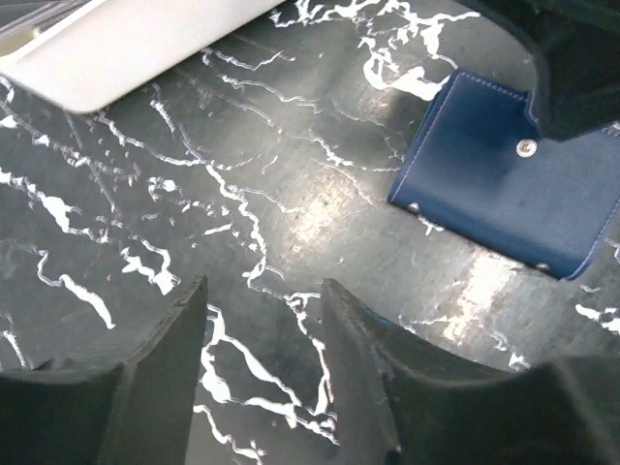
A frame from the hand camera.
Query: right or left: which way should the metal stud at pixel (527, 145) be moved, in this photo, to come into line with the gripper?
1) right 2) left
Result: 2
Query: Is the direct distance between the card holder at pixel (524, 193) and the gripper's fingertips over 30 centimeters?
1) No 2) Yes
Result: 1
